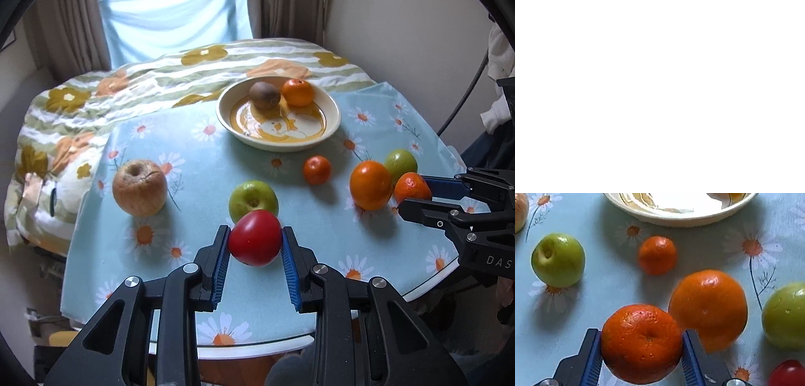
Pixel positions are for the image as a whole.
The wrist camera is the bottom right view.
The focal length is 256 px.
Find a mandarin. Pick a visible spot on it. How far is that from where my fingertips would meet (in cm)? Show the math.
Where the fingertips would meet: at (642, 343), depth ≈ 12.9 cm
Mandarin: at (641, 343), depth ≈ 10.5 cm
Forward = object depth - fingertip depth = 10.5 - 12.9 = -2.4 cm
Right of the fingertips ≈ -0.1 cm
Down from the fingertips ≈ -0.7 cm
Straight-line distance = √(forward² + right² + down²) = √((-2.4)² + (-0.1)² + (-0.7)²) = 2.5 cm
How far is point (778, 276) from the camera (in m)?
0.22
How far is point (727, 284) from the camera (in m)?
0.17
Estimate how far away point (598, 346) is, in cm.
10.6
